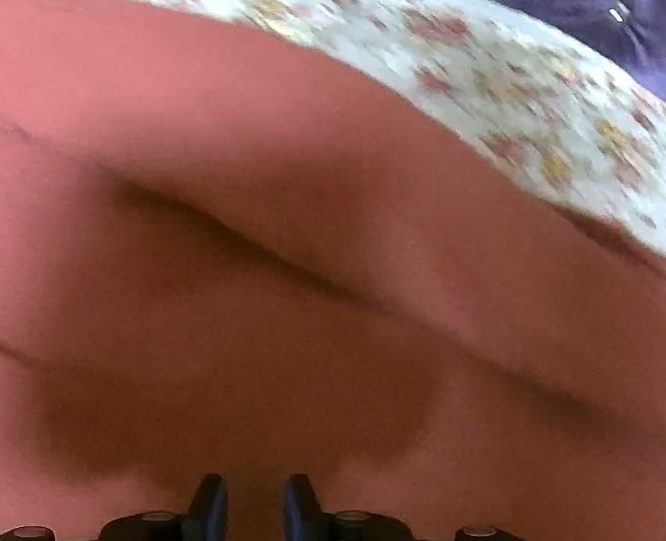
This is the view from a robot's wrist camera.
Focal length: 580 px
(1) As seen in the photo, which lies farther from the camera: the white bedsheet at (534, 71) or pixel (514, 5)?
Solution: pixel (514, 5)
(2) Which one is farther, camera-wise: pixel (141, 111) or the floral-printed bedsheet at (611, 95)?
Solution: floral-printed bedsheet at (611, 95)
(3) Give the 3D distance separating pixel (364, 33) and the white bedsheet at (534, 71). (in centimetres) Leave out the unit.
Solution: 12.8
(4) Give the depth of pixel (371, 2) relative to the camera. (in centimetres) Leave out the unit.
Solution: 39.0
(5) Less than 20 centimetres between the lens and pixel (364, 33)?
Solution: no
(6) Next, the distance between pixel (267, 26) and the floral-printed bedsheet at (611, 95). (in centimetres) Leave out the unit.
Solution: 27.0
